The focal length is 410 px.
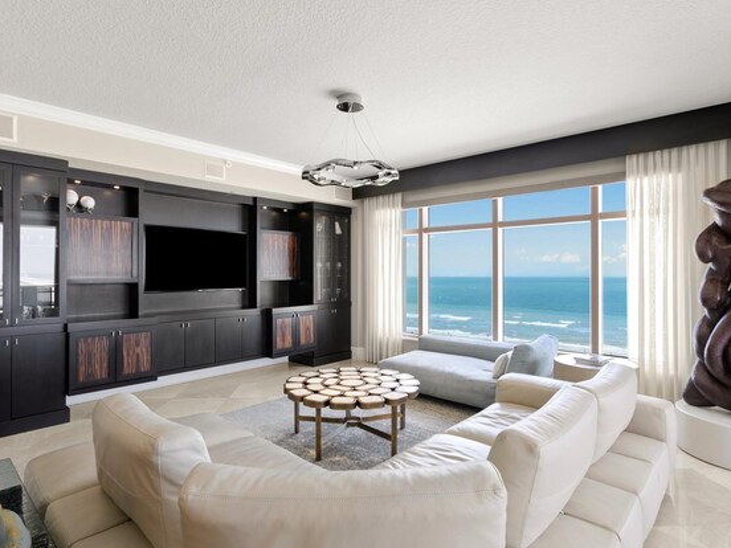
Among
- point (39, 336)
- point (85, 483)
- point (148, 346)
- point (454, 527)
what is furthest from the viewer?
point (148, 346)

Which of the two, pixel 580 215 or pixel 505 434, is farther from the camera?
pixel 580 215

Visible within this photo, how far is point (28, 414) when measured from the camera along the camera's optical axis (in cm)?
362

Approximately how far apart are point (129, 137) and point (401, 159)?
3077 millimetres

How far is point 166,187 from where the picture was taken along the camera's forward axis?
16.2ft

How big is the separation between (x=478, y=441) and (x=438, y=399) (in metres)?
2.07

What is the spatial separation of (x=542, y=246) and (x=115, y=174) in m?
7.62

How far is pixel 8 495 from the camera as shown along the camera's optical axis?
170 cm

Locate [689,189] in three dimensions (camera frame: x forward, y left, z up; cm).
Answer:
(371, -297, 77)

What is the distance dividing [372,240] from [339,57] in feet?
12.3

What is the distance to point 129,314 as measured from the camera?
4.79 meters

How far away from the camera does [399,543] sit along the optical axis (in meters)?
0.87

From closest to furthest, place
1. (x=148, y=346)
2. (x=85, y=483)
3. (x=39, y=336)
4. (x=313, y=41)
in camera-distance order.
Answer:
(x=85, y=483) → (x=313, y=41) → (x=39, y=336) → (x=148, y=346)

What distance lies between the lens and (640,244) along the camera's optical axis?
3.97m

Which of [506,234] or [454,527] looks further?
[506,234]

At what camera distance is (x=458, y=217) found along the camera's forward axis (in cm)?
605

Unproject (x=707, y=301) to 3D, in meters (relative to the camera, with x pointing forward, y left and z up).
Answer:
(3.04, -2.57, -0.20)

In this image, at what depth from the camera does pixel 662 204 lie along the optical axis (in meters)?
3.84

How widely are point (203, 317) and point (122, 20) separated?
352cm

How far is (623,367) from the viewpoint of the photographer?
2.13m

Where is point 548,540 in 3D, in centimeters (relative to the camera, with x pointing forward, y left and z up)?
(133, -60, -87)

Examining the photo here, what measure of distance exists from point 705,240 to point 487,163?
8.04ft

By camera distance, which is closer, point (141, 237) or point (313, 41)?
point (313, 41)
